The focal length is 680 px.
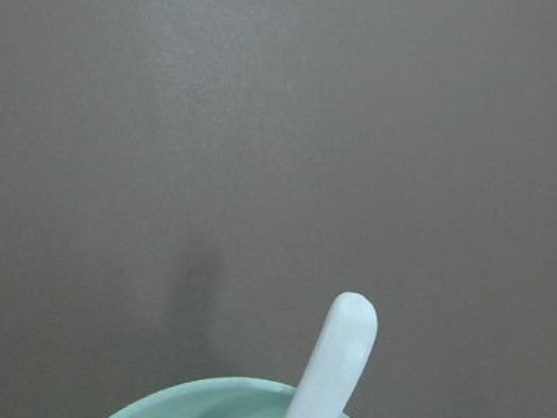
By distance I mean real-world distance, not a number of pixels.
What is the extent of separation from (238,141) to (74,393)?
12.2 cm

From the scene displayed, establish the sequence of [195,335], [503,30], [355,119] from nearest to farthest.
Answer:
[195,335] → [355,119] → [503,30]

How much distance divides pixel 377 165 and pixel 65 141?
0.462 feet

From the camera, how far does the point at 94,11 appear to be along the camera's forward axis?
29.5 cm

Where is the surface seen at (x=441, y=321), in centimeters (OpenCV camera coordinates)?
(7.4, 5.1, 31.0)

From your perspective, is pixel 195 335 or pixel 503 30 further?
pixel 503 30

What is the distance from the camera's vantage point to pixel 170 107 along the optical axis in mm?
295

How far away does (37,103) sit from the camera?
0.906 feet

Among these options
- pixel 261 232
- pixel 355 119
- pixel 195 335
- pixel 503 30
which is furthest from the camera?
pixel 503 30

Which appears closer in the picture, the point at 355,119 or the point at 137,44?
the point at 137,44

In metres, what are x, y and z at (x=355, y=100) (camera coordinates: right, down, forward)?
(0.037, -0.053, 0.327)

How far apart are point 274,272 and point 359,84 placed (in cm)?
10.5

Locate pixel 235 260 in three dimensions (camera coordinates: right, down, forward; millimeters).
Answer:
(-18, 21, 286)

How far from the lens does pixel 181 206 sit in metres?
0.284

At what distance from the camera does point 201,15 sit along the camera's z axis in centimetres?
31.2

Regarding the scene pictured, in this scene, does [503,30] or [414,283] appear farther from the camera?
[503,30]

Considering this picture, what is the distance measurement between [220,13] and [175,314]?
141 mm

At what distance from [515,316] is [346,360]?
14.3cm

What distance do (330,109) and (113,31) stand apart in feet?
0.344

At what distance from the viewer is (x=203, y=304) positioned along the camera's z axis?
277 millimetres

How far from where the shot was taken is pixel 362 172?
318 millimetres

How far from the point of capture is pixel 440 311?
0.311m

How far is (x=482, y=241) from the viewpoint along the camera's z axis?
329mm
